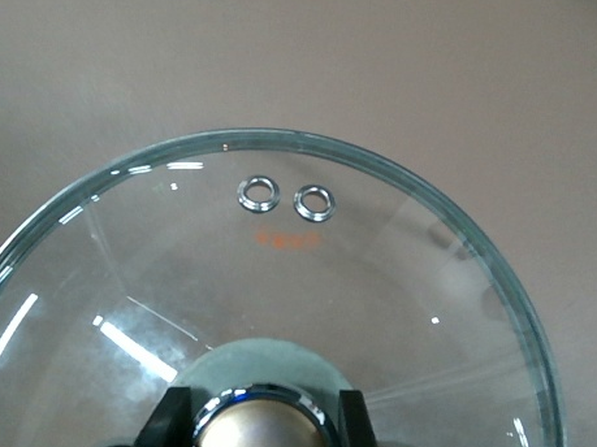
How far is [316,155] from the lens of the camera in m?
0.223

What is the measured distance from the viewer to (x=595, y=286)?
30.0cm

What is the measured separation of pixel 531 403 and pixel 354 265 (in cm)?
11.8

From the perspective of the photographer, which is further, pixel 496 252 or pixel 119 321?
pixel 119 321

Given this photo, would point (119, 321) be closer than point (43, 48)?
Yes

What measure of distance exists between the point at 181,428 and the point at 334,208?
7.12 inches

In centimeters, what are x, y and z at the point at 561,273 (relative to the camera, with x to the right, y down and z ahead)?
(15.8, 3.0, 30.1)

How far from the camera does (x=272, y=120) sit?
316mm

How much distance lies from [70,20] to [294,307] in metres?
0.232

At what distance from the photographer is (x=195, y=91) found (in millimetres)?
319

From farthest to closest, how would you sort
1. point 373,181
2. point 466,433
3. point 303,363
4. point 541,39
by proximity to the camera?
1. point 541,39
2. point 373,181
3. point 466,433
4. point 303,363

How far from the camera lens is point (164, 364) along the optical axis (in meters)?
0.242

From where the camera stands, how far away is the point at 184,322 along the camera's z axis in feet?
0.852

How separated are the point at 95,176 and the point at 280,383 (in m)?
0.117

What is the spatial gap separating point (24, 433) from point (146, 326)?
0.069 meters

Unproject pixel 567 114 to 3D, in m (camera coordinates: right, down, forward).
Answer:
(0.164, -0.066, 0.310)

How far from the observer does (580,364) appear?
0.296 meters

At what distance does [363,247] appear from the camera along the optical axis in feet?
0.976

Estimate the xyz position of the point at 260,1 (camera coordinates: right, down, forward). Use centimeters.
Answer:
(-2.4, -14.0, 32.3)

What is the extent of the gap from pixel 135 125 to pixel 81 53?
59 millimetres

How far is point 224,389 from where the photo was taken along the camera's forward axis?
0.520ft

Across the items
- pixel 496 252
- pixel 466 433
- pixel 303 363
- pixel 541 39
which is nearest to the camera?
pixel 303 363

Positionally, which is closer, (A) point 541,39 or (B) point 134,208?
(B) point 134,208
